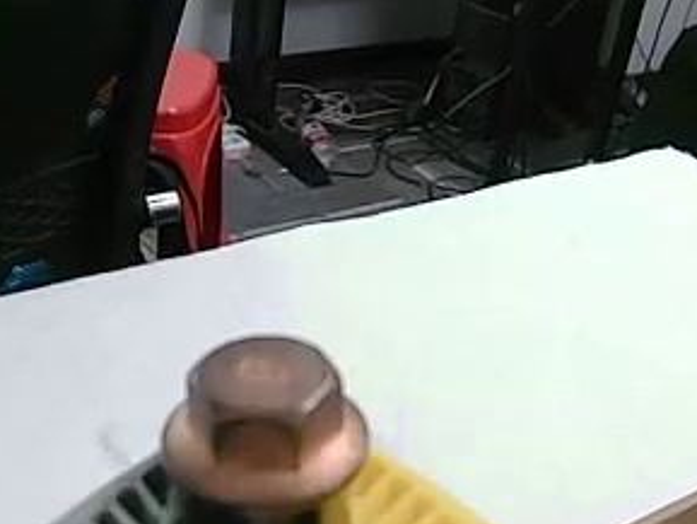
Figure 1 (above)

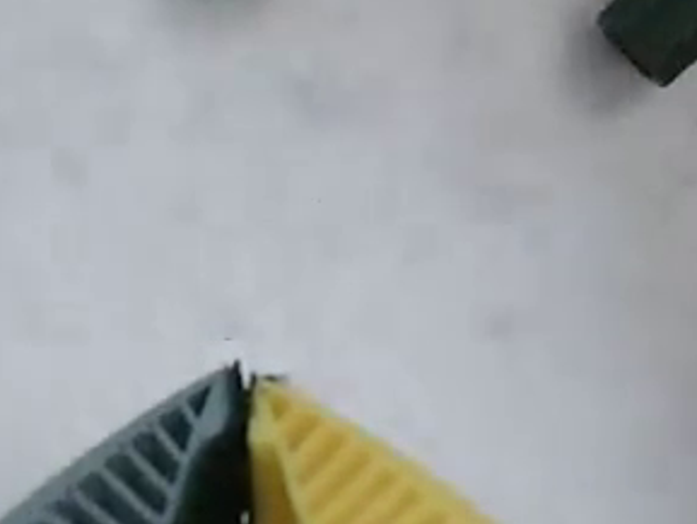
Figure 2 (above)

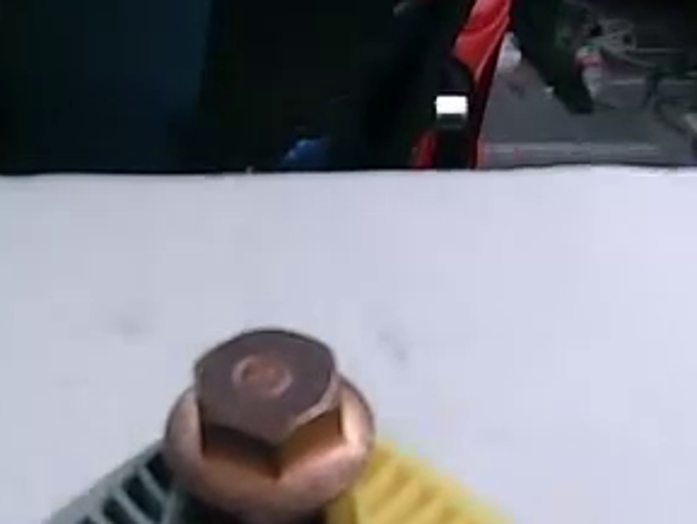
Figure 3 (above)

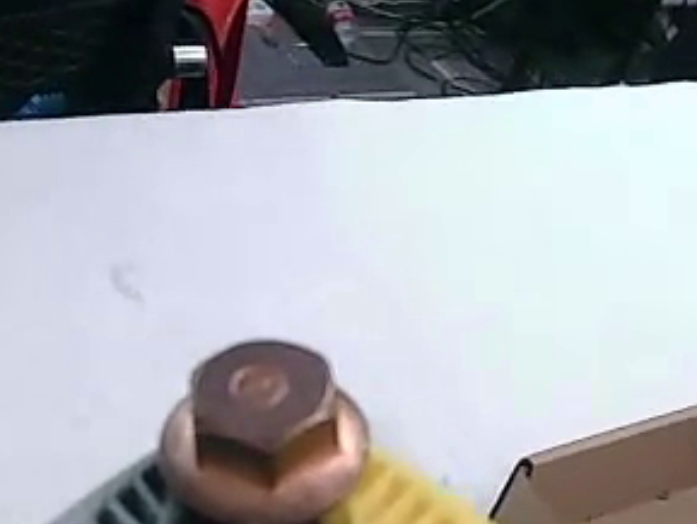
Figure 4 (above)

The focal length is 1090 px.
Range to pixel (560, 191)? 628 millimeters
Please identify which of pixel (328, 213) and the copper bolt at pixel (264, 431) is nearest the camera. the copper bolt at pixel (264, 431)
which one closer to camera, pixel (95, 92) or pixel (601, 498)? pixel (601, 498)
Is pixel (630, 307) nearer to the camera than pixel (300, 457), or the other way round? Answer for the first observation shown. pixel (300, 457)
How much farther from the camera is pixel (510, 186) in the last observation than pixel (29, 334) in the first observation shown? 85 millimeters
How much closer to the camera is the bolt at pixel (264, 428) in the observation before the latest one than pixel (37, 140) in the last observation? 439 millimeters
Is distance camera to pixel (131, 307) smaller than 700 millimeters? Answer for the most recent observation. yes
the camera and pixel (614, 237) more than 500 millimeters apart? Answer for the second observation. no
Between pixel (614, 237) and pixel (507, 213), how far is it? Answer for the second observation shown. 21 millimeters
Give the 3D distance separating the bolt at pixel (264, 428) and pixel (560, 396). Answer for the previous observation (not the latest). 379 millimeters
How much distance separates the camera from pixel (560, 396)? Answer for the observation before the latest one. 470 millimeters
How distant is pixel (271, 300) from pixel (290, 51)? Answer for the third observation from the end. 49 millimeters
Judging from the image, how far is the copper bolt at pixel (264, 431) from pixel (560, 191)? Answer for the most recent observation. 543 millimeters
